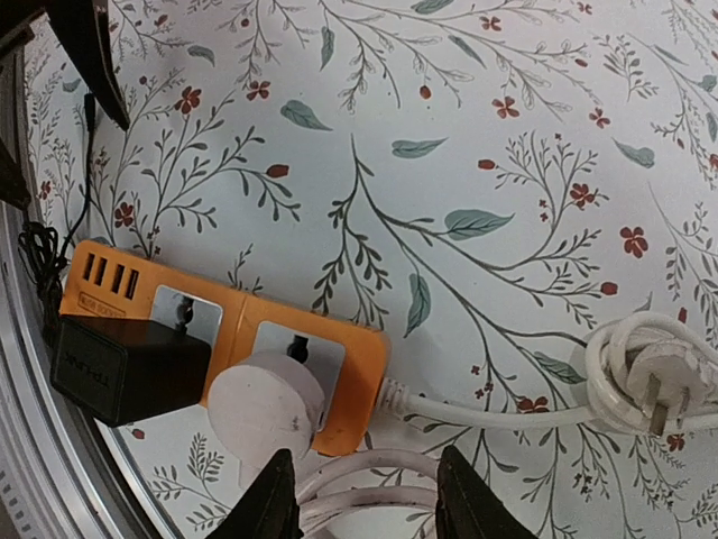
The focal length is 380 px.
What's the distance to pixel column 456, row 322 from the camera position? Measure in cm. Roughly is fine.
16 centimeters, roughly.
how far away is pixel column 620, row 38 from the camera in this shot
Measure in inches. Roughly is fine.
7 inches or so.
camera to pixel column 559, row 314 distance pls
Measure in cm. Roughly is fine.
15 centimeters or so.
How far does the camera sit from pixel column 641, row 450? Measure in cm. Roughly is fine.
The camera is 14 centimeters from pixel column 641, row 450.
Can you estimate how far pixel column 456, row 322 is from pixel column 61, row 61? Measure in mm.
About 375 millimeters apart.
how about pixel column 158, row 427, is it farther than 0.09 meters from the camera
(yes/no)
yes
